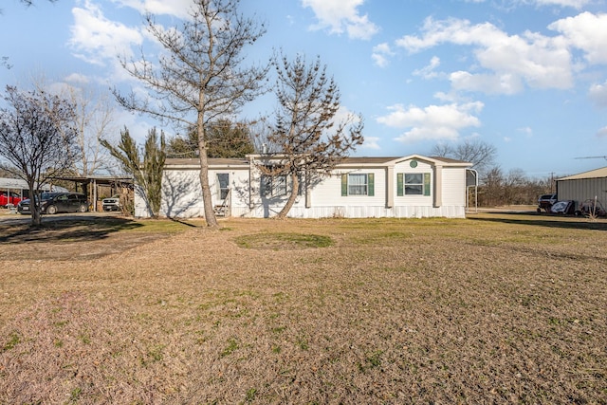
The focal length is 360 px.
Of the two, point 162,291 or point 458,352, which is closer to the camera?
point 458,352

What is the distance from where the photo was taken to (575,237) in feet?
35.5

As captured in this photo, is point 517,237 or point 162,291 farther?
point 517,237

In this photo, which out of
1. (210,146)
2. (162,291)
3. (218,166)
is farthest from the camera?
(218,166)

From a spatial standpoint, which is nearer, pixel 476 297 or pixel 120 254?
pixel 476 297

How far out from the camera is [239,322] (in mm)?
3727

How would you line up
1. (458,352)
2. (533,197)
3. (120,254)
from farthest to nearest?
(533,197) > (120,254) > (458,352)

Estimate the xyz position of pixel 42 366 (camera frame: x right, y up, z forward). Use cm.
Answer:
(-202, -127, 279)

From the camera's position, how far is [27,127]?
12.3 metres

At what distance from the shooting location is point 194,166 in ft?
60.4

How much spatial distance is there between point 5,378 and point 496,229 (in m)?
14.5

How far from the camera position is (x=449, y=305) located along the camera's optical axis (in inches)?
165

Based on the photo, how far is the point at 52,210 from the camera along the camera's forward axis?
22.2m

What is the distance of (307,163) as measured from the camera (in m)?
17.2

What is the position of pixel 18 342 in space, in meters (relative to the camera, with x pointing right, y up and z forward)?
(-2.52, -1.24, 3.19)

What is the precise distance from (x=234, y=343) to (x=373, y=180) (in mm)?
16006

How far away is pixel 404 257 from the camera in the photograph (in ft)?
24.2

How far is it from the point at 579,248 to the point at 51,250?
41.1 ft

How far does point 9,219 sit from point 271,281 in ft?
61.7

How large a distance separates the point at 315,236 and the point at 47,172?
37.1 ft

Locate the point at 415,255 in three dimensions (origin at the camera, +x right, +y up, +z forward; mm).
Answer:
(2355, -1113, 7578)

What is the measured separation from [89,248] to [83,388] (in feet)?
23.9

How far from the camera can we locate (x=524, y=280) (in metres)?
5.38
